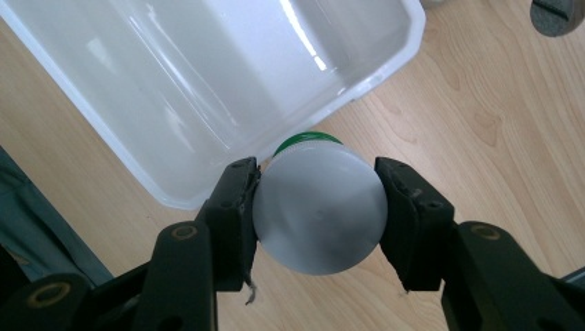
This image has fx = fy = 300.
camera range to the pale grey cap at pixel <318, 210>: 0.087m
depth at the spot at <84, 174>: 0.305m
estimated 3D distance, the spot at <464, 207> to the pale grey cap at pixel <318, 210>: 0.274m
